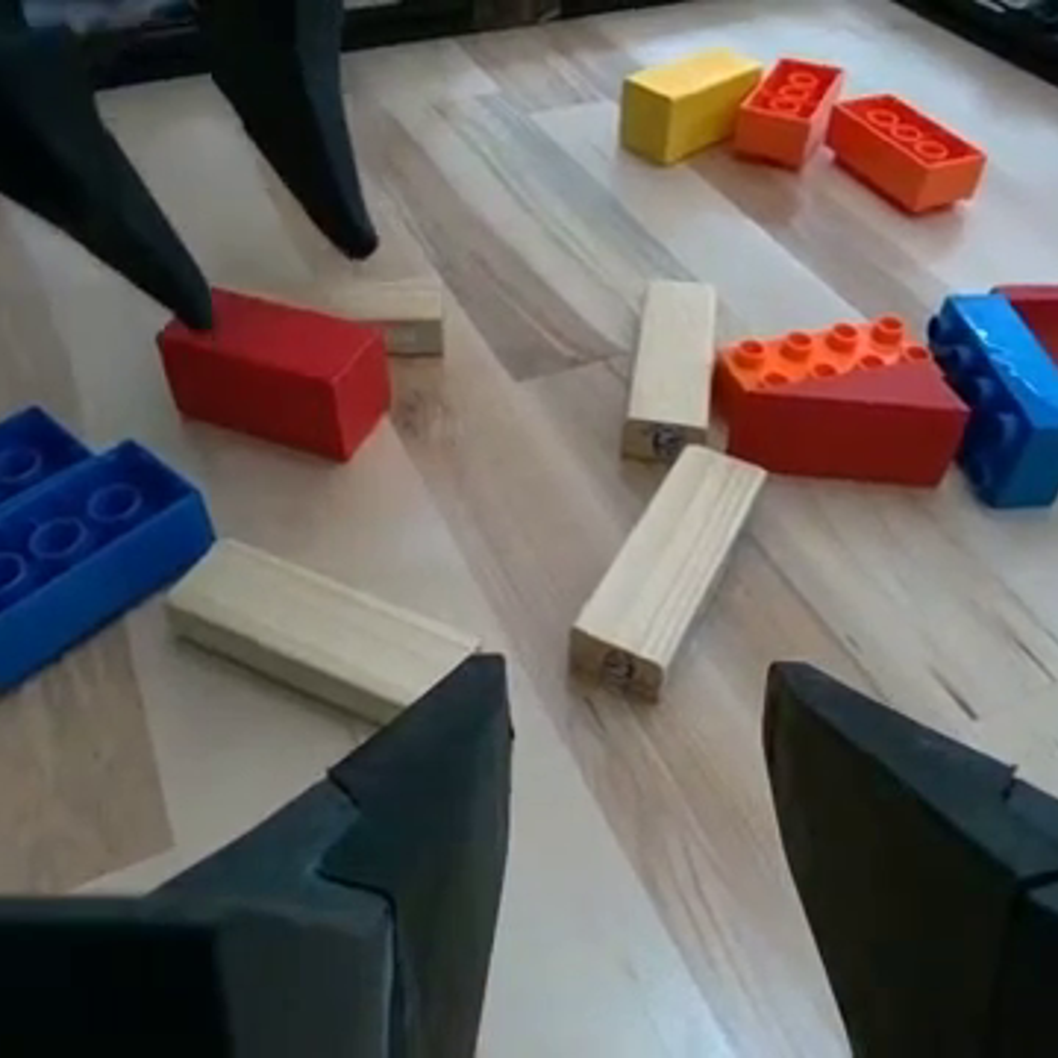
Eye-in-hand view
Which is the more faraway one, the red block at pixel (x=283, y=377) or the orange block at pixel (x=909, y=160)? The orange block, it's more distant.
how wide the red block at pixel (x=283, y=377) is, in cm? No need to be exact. 4 centimetres or so.
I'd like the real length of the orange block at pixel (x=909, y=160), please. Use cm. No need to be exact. That's around 7 centimetres.
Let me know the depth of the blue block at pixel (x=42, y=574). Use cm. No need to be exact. Roughly 23 centimetres.
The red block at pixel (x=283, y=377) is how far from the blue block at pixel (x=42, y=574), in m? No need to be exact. 0.08 metres
